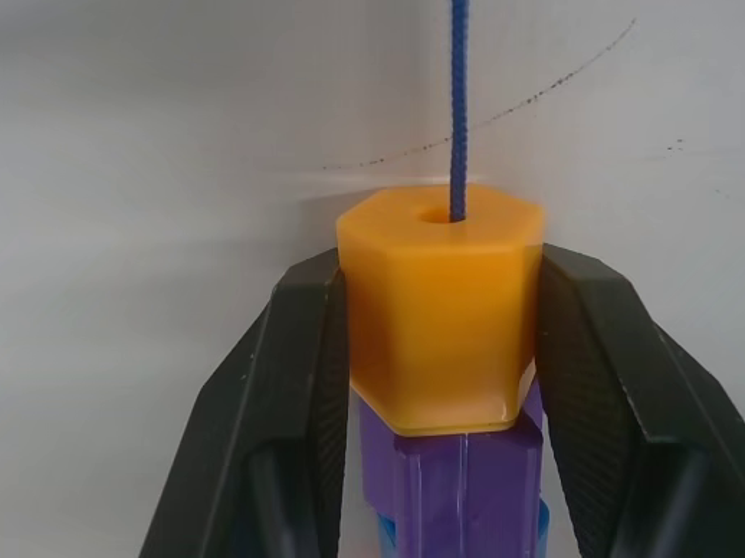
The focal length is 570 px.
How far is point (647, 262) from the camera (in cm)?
10.9
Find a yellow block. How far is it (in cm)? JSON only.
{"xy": [442, 292], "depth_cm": 7.9}
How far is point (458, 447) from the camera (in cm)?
9.0
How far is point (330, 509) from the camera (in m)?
0.070
